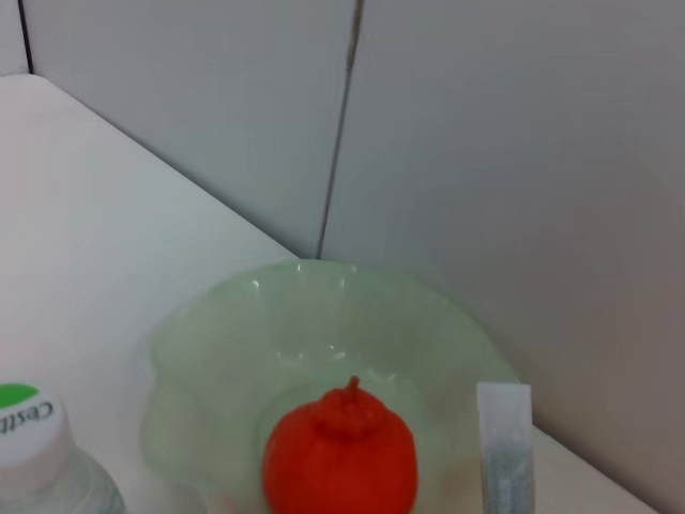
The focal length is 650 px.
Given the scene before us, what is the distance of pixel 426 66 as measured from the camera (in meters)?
0.39

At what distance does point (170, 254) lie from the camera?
1.672ft

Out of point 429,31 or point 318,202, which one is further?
point 318,202

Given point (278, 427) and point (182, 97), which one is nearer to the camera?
point (278, 427)

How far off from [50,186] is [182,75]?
146mm

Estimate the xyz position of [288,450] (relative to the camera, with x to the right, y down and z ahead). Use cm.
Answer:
(-3.2, 10.0, 33.8)

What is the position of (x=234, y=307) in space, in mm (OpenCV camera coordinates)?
(-73, 31, 412)

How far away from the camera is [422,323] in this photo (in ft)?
1.42

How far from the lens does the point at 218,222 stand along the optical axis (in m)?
0.55

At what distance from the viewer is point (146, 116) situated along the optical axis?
60.1 cm

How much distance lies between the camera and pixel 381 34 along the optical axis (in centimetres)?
39.6

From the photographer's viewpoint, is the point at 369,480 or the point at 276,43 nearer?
the point at 369,480

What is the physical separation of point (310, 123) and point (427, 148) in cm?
10.0

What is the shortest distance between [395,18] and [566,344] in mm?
223

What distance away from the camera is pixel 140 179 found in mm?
579

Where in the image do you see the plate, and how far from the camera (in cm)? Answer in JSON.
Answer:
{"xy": [215, 333], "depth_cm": 40.1}

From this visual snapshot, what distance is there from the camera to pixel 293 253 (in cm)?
54.3

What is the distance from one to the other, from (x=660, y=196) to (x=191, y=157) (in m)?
0.40
